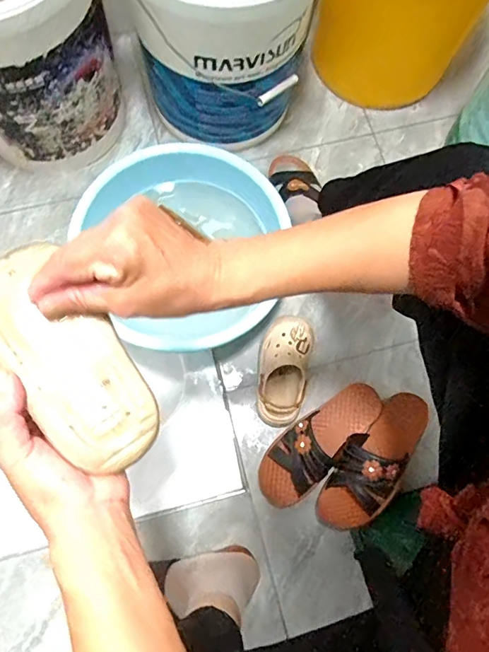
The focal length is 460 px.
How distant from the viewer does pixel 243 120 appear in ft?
2.557

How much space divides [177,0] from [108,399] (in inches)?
19.44

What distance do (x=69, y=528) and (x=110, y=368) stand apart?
0.330 feet

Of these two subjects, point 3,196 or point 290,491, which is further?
point 3,196

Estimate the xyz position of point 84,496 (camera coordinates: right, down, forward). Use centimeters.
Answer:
(-10.1, 10.7, 28.8)

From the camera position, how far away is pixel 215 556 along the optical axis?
2.074ft

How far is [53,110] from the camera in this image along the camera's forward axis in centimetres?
66.7

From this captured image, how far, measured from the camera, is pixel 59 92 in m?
0.646

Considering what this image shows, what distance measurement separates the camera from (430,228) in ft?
0.976

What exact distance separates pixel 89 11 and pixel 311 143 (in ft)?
1.359

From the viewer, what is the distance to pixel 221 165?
28.08 inches

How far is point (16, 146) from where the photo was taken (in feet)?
2.397

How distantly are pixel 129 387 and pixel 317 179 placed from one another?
0.632 meters

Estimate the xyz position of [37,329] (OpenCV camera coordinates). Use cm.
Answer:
(-13.7, 0.2, 30.3)

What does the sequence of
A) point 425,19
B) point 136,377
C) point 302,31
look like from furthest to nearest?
point 425,19, point 302,31, point 136,377

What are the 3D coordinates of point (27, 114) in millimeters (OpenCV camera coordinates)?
(-310, -303, 655)

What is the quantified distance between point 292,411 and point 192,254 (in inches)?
17.34

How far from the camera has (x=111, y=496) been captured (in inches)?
11.83

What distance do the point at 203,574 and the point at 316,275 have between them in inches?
18.47

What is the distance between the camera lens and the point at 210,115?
751mm

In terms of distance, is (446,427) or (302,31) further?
(302,31)

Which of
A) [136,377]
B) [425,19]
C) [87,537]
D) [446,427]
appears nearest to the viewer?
[87,537]
